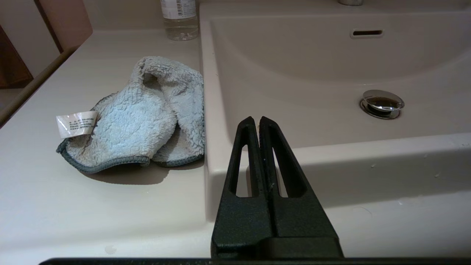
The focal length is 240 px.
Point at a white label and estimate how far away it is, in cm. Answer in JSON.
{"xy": [75, 124], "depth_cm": 20.3}
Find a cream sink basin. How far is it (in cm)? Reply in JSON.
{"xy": [291, 68], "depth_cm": 44.3}
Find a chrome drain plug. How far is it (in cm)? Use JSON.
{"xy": [381, 104], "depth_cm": 39.1}
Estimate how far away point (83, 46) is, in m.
0.434
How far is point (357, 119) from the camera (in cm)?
37.2
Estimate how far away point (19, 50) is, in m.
0.477
